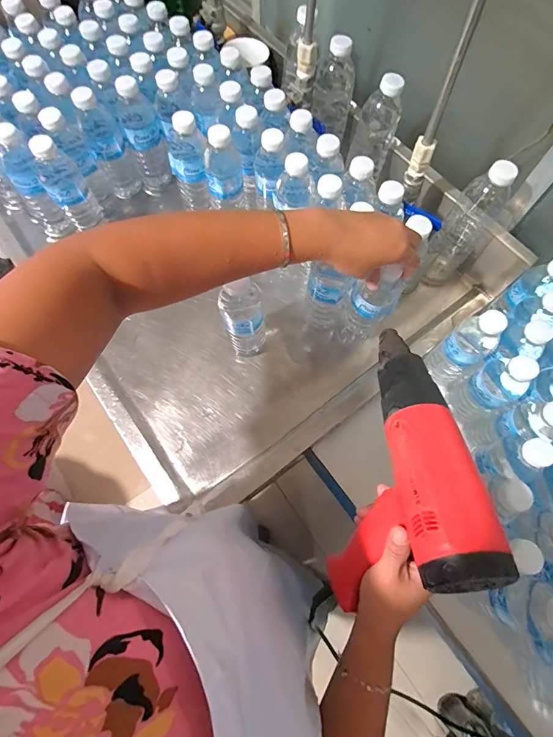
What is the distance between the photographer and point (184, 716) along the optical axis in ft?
0.663

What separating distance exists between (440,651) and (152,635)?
1258mm

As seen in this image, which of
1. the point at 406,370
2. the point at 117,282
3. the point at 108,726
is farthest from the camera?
the point at 406,370

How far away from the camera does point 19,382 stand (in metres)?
0.210

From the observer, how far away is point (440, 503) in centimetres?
30.3

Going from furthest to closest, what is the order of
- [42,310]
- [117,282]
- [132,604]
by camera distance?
[117,282], [42,310], [132,604]

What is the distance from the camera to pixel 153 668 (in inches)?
8.04

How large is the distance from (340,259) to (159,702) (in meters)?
0.355

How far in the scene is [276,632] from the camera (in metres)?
0.325

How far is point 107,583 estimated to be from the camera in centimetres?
21.7

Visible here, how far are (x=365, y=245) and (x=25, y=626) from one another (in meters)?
0.372

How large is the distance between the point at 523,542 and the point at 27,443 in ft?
1.449

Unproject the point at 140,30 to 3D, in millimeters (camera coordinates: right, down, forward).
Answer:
(-233, -580, 648)

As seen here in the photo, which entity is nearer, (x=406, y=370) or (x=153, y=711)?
(x=153, y=711)

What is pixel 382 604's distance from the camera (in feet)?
1.132

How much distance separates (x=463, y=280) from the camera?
0.656 m

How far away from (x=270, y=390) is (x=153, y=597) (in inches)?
15.03

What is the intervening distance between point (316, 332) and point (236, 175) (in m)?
0.271

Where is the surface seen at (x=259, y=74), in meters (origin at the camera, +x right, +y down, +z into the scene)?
(-0.027, -0.456, 0.587)

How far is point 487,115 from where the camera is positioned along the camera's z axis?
556 mm

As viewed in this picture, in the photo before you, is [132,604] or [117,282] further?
[117,282]

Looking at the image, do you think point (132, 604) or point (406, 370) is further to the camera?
point (406, 370)

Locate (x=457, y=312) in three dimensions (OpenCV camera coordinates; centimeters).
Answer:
(29.6, -9.2, 61.9)
